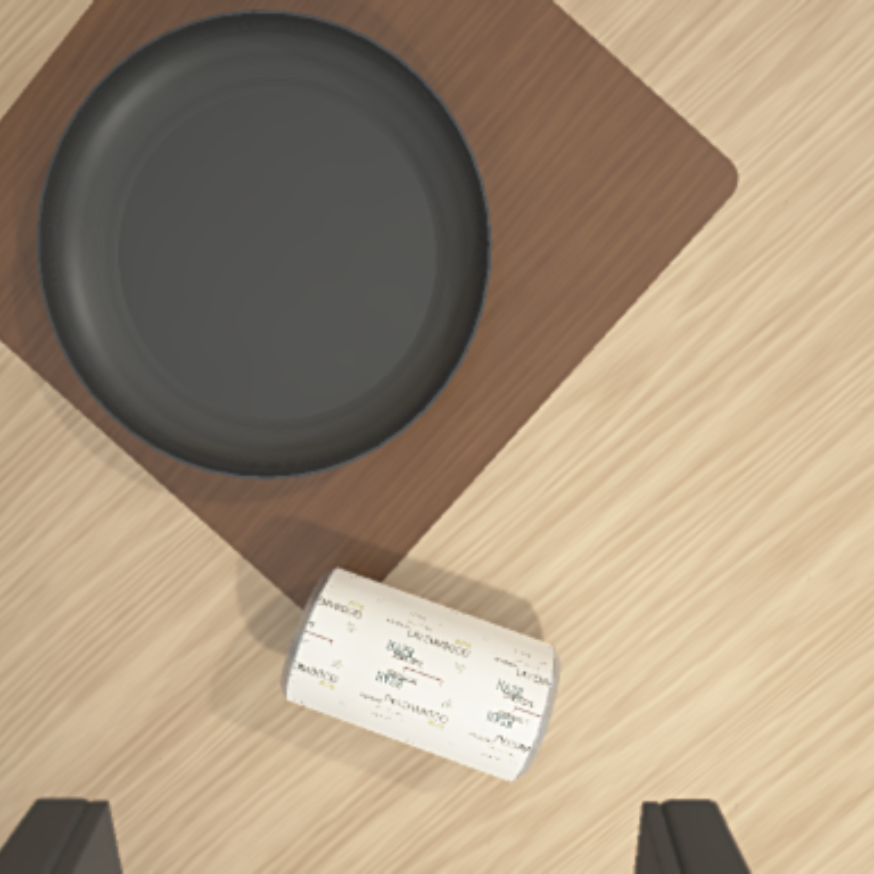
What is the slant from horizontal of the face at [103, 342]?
32 deg

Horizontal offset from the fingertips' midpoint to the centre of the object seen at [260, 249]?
159 mm

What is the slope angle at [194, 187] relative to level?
0 deg

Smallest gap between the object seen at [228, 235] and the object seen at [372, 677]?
47 mm

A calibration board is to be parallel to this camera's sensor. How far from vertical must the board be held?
84 deg

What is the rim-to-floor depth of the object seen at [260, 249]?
26 mm

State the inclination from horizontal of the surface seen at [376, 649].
25 deg

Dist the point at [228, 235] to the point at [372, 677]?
230 mm

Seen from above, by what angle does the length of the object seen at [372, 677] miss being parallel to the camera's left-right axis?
19 deg

